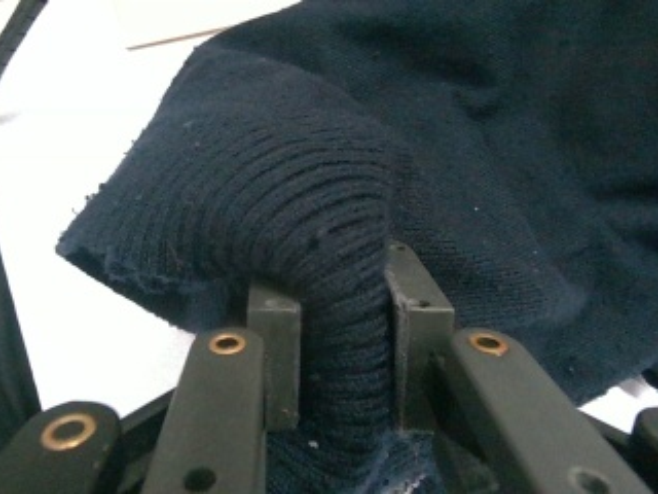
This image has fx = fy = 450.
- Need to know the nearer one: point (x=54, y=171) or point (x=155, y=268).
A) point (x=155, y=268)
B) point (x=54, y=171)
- A)
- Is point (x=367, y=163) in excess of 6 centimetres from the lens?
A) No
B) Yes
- B)
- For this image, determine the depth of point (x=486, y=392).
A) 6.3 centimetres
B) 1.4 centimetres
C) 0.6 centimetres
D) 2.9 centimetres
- A)
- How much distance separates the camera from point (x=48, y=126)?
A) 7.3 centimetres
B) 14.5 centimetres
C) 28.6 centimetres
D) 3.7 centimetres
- C)
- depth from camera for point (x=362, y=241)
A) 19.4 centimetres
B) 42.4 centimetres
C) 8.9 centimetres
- C)
